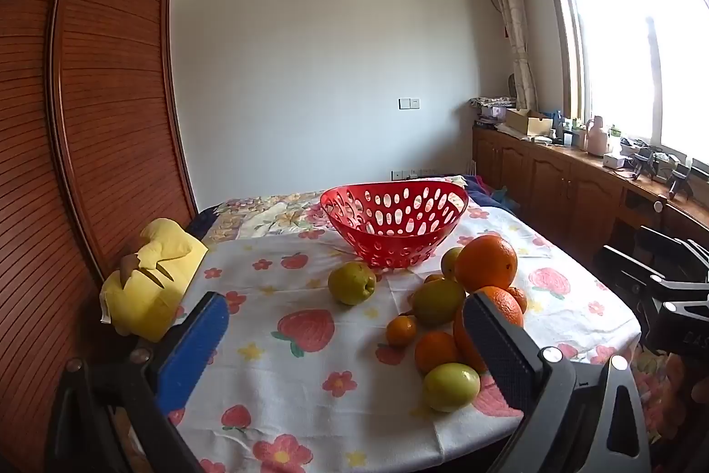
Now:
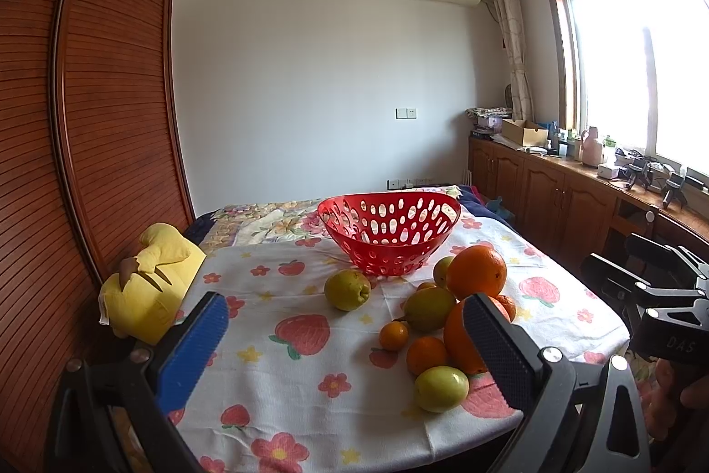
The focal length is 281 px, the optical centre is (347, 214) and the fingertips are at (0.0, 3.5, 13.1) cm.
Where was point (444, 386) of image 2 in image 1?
[454, 383]
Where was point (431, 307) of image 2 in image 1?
[439, 300]
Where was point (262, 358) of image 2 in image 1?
[264, 355]
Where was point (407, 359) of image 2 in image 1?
[415, 355]
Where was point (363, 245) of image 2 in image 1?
[368, 236]
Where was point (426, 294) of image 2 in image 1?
[434, 286]
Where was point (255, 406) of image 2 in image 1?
[256, 406]
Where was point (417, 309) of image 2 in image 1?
[424, 302]
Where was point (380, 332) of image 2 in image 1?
[387, 327]
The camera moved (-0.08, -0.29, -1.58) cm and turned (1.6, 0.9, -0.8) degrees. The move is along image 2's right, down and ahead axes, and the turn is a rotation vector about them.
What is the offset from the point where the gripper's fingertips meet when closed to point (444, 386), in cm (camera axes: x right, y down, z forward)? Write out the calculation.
Same point in image 1: (454, 383)
Lens distortion: too large to triangulate
Estimated depth ~ 21.2 cm
Right of the camera ~ 9.0 cm
Down from the camera ~ 15.8 cm
Offset = (right, down, depth) - fingertips = (9.0, 15.8, 21.2) - (0.0, 3.5, 13.1) = (9.0, 12.3, 8.1) cm
Between the fingers? no
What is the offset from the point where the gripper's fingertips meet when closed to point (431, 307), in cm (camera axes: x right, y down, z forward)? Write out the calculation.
Same point in image 1: (439, 300)
Lens distortion: small
With the camera's turn undone = (439, 300) rotated by (-1.6, -0.9, 0.8) degrees = (434, 309)
Parallax in x = 434 - 431 = 3 px, too small to triangulate
Estimated depth ~ 31.6 cm
Right of the camera ~ 10.2 cm
Down from the camera ~ 11.3 cm
Offset = (right, down, depth) - fingertips = (10.2, 11.3, 31.6) - (0.0, 3.5, 13.1) = (10.2, 7.8, 18.5) cm
Between the fingers? no
